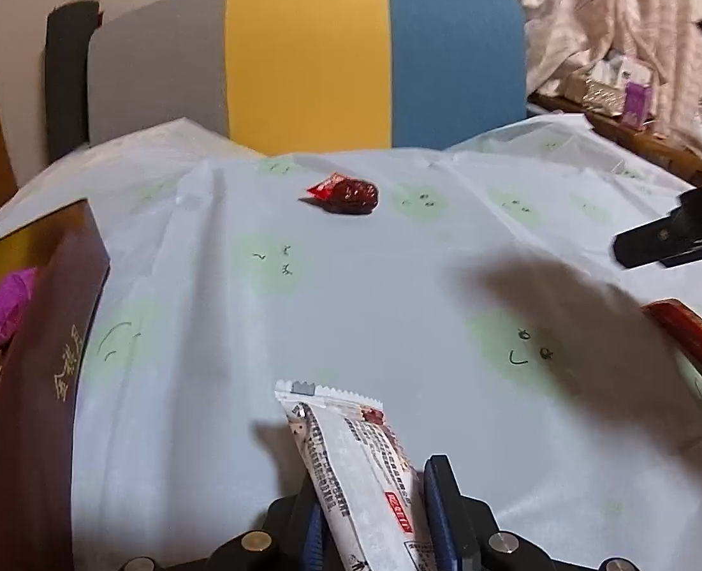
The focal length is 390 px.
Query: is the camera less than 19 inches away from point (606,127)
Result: no
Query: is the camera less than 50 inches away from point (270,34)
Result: yes
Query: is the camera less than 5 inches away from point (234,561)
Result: yes
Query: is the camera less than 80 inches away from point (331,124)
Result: yes
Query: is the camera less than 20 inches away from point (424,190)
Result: yes
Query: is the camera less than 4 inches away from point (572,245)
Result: no
